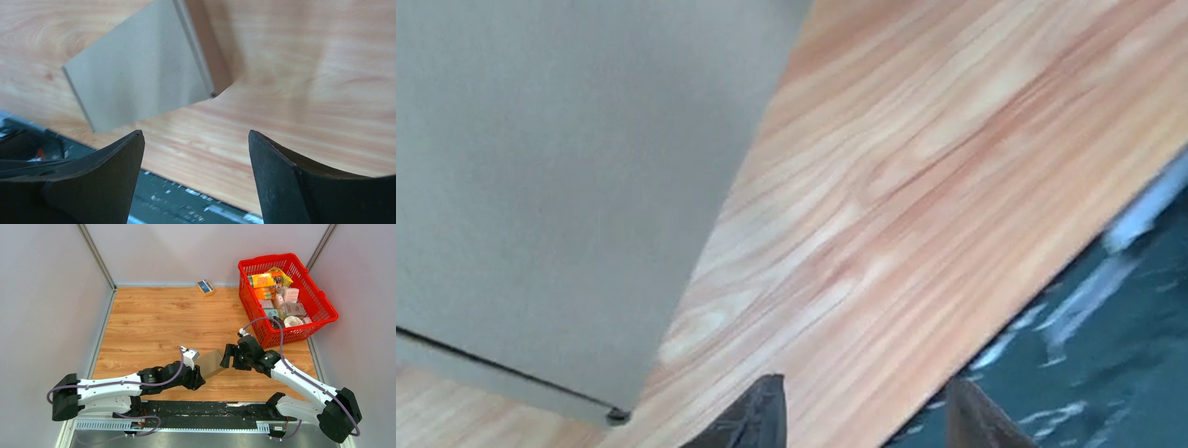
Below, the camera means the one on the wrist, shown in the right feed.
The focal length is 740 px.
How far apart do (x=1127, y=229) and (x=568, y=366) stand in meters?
0.233

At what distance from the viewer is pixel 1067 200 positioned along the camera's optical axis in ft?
0.988

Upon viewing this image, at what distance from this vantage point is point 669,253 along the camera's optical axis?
0.783 feet

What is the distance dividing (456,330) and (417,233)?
0.029m

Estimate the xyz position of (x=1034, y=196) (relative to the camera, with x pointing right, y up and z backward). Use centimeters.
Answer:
(9.8, 1.1, -29.5)

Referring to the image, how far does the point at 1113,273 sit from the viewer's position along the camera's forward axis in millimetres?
306

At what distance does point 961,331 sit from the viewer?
0.904 feet

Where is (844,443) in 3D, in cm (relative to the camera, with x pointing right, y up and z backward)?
(1.8, -7.7, -25.4)

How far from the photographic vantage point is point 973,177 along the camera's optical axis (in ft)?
0.934

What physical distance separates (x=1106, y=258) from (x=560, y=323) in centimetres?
21.9

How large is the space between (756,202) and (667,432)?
8.0cm

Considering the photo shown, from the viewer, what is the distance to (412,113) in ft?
0.712

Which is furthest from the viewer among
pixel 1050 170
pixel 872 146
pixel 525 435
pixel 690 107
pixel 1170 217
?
pixel 1170 217

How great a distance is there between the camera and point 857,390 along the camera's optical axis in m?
0.258

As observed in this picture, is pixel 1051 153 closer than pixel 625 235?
No

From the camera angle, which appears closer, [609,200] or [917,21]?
[609,200]

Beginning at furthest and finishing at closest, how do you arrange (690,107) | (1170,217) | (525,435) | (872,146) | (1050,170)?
(1170,217) > (1050,170) > (872,146) > (690,107) > (525,435)

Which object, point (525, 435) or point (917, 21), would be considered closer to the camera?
point (525, 435)

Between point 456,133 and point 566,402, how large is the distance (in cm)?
8.2

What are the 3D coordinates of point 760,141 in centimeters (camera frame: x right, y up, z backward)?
(-1.0, 2.7, -25.4)

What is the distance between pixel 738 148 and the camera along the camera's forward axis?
251mm

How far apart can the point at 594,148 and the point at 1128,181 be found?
0.222 meters

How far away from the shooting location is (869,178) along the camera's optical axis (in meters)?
0.268
